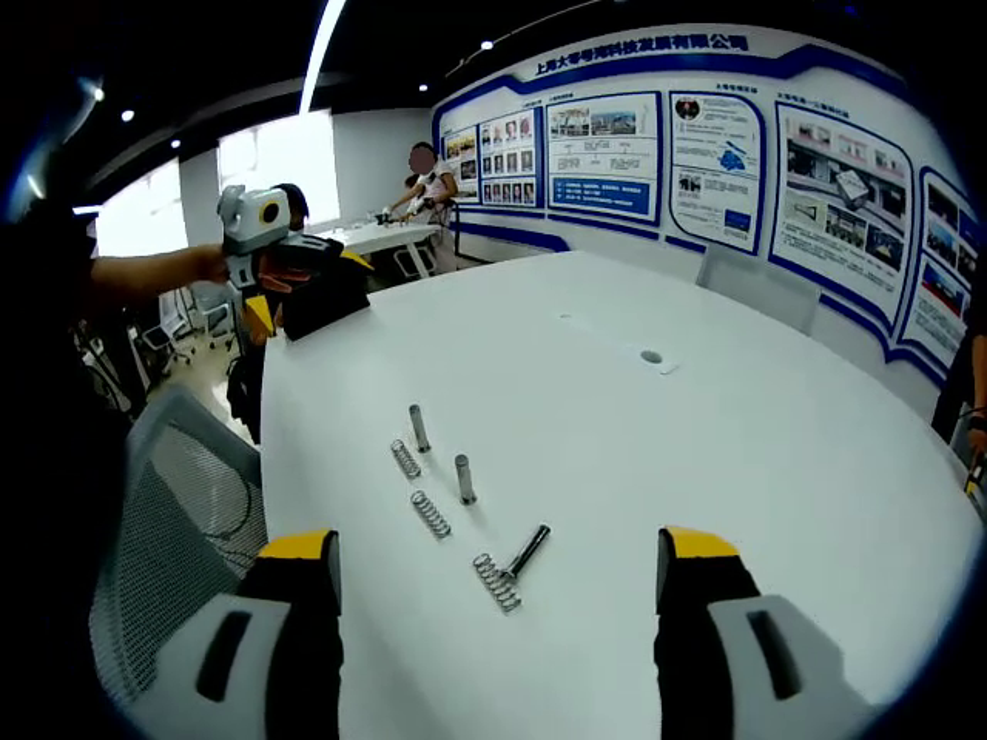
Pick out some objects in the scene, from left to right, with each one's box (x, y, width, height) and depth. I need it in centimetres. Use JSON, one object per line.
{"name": "metal spring", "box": [390, 439, 31, 39], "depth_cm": 34.2}
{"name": "metal pin", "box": [409, 404, 21, 49], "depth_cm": 32.6}
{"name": "metal spring", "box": [410, 490, 42, 50], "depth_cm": 27.3}
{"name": "blue white wall poster", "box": [444, 126, 34, 78], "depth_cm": 342.2}
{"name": "metal pin", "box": [455, 455, 22, 51], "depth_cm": 26.5}
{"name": "metal spring", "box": [472, 553, 49, 61], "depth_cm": 22.0}
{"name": "blue white wall poster", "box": [480, 109, 58, 99], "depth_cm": 279.7}
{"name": "metal pin", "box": [501, 524, 50, 57], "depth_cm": 23.2}
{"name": "blue white wall poster", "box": [546, 92, 114, 130], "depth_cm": 198.5}

